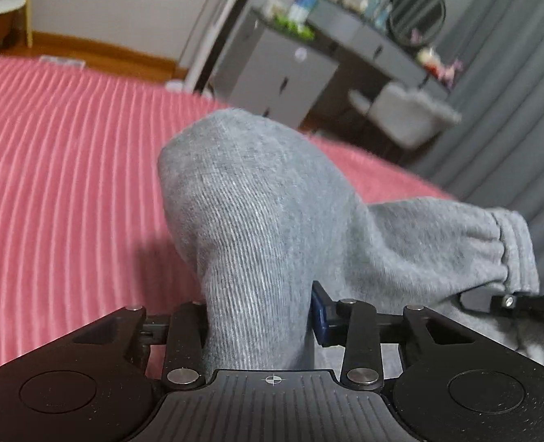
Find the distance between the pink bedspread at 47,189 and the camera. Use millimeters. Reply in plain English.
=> From the viewpoint of this photo, the pink bedspread at 47,189 is 222 mm away.
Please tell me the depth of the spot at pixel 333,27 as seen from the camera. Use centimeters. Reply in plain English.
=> The camera sees the spot at pixel 333,27 at a depth of 129.7 cm.
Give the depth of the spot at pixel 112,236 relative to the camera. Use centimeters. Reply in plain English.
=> The z-distance from the camera to the spot at pixel 112,236 is 23.2 cm.
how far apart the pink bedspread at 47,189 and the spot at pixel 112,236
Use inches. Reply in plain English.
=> The Euclidean distance from the pink bedspread at 47,189 to the spot at pixel 112,236 measures 3.2 in.
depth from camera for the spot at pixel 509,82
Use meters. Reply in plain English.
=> The camera is separated from the spot at pixel 509,82 by 1.213 m.
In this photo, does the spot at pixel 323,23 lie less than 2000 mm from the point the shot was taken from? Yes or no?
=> yes
